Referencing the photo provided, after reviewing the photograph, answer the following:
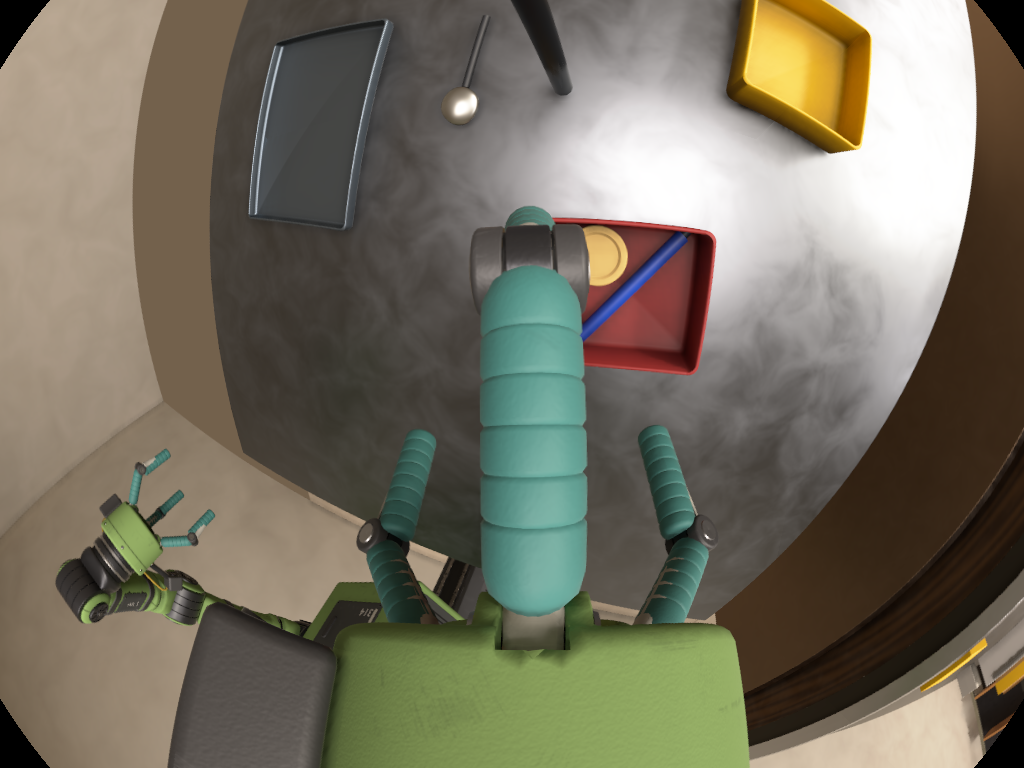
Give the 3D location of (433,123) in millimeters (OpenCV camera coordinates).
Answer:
(-68, -224, 251)

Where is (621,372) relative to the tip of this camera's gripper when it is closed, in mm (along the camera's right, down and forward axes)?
(90, -10, 184)

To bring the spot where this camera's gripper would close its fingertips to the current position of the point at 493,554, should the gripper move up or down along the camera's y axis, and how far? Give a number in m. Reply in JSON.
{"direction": "down", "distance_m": 0.020}

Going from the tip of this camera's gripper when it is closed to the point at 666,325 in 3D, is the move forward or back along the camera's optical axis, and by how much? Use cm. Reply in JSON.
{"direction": "forward", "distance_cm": 15.1}

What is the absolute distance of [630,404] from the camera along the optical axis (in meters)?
0.328

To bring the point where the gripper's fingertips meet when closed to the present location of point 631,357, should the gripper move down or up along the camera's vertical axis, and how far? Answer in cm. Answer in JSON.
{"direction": "up", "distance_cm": 2.1}

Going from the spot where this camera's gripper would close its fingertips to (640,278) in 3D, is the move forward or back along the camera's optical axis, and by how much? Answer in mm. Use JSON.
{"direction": "forward", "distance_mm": 128}

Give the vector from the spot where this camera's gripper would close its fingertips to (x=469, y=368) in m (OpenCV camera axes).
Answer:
(-0.050, -0.015, 0.219)

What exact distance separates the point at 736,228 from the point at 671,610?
11.03 inches

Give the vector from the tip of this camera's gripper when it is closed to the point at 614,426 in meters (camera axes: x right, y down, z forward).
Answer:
(0.091, 0.041, 0.210)

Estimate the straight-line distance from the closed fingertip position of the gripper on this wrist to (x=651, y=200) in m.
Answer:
0.208

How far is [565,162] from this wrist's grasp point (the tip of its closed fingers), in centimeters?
21.1

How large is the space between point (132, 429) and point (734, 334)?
12.760ft

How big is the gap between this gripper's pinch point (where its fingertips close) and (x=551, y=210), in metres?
0.196

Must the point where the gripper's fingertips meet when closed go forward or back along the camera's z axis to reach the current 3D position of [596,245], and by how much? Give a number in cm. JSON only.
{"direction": "forward", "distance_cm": 11.7}

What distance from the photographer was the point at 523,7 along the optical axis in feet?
0.314

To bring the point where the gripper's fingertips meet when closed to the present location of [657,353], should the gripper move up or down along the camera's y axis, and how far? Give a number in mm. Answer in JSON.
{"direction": "up", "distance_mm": 26}

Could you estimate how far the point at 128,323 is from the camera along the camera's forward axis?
1.739 meters

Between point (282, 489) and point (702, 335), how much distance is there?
2652 mm

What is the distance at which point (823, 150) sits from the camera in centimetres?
17.7
